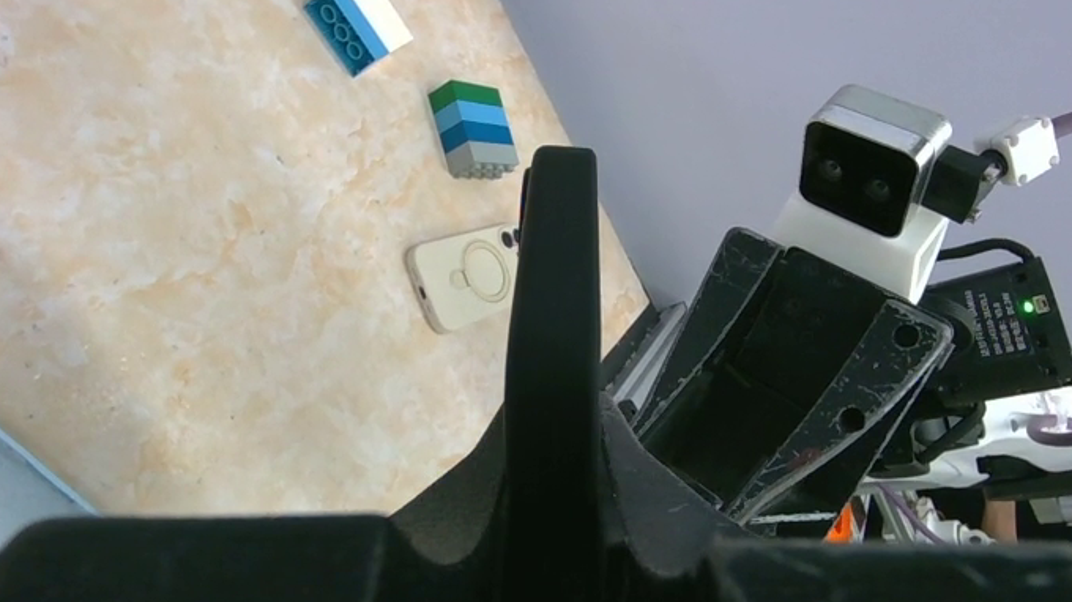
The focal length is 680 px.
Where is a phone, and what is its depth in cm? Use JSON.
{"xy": [459, 265], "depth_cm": 58.1}
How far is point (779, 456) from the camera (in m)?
0.218
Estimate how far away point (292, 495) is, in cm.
42.5
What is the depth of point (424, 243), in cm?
56.6
